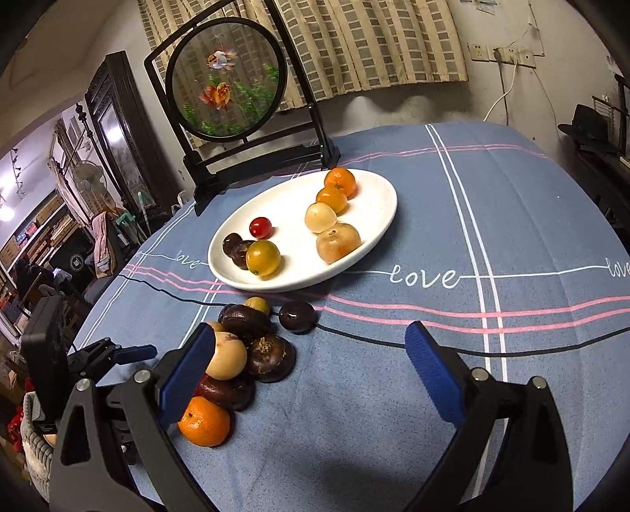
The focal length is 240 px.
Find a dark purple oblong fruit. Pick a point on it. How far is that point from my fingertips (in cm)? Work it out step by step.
Where the fingertips would meet: pixel (314, 323), depth ≈ 12.9 cm
Dark purple oblong fruit: pixel (298, 317), depth ≈ 20.0 cm
Ahead = object depth − fingertip depth = 20.0 − 12.9 = 7.1 cm
Right of the fingertips ≈ -1.3 cm
Down from the fingertips ≈ 1.4 cm
Distance = √(ahead² + right² + down²) = √(7.1² + (-1.3)² + 1.4²) = 7.4 cm
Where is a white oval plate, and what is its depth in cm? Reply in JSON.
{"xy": [370, 210], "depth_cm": 30.1}
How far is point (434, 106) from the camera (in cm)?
78.1
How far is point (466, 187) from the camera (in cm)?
26.0
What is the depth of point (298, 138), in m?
1.07
